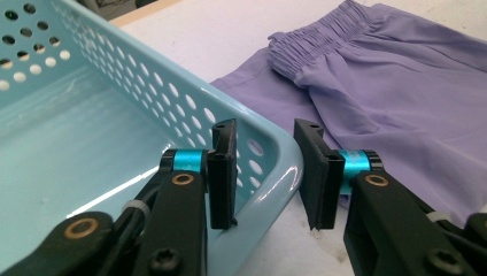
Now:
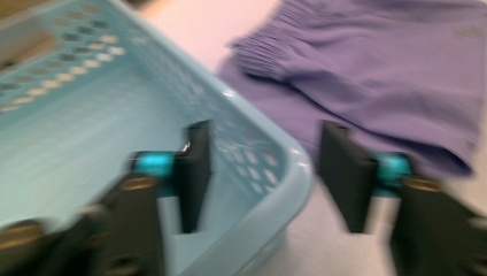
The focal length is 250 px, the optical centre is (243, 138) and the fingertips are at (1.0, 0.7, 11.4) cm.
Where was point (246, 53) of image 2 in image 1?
[278, 50]
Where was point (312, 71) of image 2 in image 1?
[328, 88]
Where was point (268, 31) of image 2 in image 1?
[310, 35]
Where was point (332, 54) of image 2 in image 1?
[364, 77]
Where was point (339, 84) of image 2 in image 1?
[348, 110]
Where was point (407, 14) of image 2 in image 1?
[471, 57]
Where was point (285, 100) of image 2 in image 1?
[295, 106]
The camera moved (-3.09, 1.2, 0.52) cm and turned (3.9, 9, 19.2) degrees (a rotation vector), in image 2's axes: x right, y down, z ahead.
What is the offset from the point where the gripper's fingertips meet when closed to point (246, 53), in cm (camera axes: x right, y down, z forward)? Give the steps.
Same point in image 1: (278, 50)
Lens distortion: small
Without the rotation = (278, 50) rotated by (-3.9, -9, -19.2) degrees = (212, 69)
Disparity in x = 212 - 246 = -34 px
Pixels from centre = 212 - 243 = -31 px
Depth = (focal length * move right - pixels from centre * move ahead) / disparity = (250 * (-3.09) - (-31) * 0.52) / (-34) = (-772.5 - (-16.12)) / (-34) = -756.38 / (-34) = 22.2 cm
Right of the camera = (x - centre x) * depth / focal length = (246 - 243) * 22.2 / 250 = 0.3 cm
Down from the camera = (y - centre y) * depth / focal length = (53 - 138) * 22.2 / 250 = -7.5 cm
Offset = (right, down, depth) - fingertips = (0.3, -7.5, 22.2) - (1.0, 0.7, 11.4) = (-0.7, -8.2, 10.8) cm
Would the fingertips close on that exact spot? no
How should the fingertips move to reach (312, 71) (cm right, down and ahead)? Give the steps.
Same point in image 1: (328, 88)
Lens distortion: small
Without the rotation = (328, 88) rotated by (-3.9, -9, -19.2) degrees = (269, 89)
Disparity in x = 269 - 312 = -43 px
Pixels from centre = 269 - 243 = 26 px
Depth = (focal length * move right - pixels from centre * move ahead) / disparity = (250 * (-3.09) - 26 * 0.52) / (-43) = (-772.5 - 13.52) / (-43) = -786.02 / (-43) = 18.3 cm
Right of the camera = (x - centre x) * depth / focal length = (312 - 243) * 18.3 / 250 = 5.1 cm
Down from the camera = (y - centre y) * depth / focal length = (71 - 138) * 18.3 / 250 = -4.9 cm
Offset = (right, down, depth) - fingertips = (5.1, -4.9, 18.3) - (1.0, 0.7, 11.4) = (4.1, -5.6, 6.9) cm
Would the fingertips close on that exact spot? no
